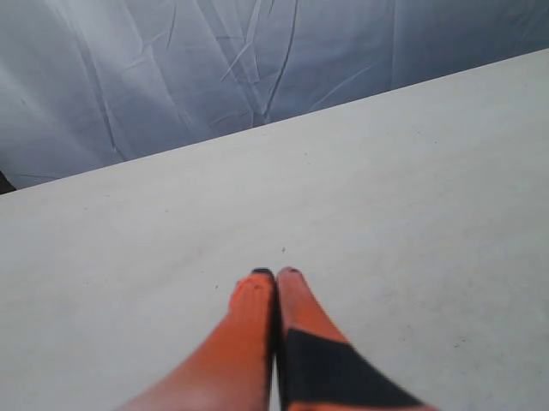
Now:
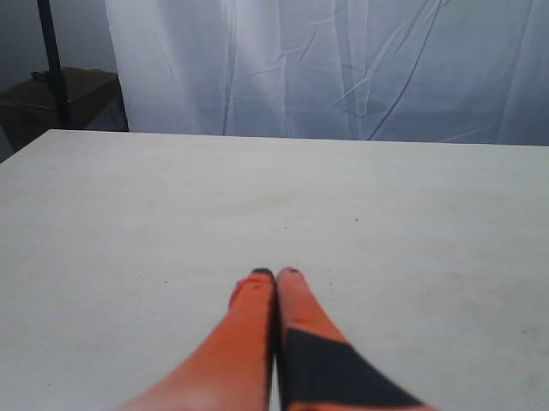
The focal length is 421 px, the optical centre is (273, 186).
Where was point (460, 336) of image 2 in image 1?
[400, 376]
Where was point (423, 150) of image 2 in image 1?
[325, 121]
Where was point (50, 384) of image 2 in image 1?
out of view
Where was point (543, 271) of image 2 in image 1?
[458, 260]
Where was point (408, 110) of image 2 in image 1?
[300, 64]
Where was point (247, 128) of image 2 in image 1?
[137, 130]
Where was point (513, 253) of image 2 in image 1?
[429, 245]
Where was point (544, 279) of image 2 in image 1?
[461, 272]
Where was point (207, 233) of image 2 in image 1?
[133, 326]
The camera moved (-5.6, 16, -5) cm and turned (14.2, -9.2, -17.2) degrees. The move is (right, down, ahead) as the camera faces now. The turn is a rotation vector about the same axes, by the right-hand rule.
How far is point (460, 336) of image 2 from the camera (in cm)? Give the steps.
In image 1: (400, 376)
Lens distortion: small
Without the rotation = (400, 376) rotated by (-14.2, 9.2, 17.2) degrees = (411, 587)
Shift in y = 587 - 336 = 251 px
Pixels from centre = 587 - 186 = 401 px
Depth = (focal length * move down - pixels from centre * move ahead) / shift = (421 * 16 - 401 * (-5)) / 251 = (6736 - (-2005)) / 251 = 8741 / 251 = 34.8 cm
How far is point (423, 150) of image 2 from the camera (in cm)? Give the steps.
In image 1: (325, 121)
Lens distortion: small
Without the rotation = (325, 121) rotated by (-14.2, 9.2, 17.2) degrees = (397, 254)
Shift in y = 254 - 150 = 104 px
Pixels from centre = 254 - 186 = 68 px
Depth = (focal length * move down - pixels from centre * move ahead) / shift = (421 * 16 - 68 * (-5)) / 104 = (6736 - (-340)) / 104 = 7076 / 104 = 68.0 cm
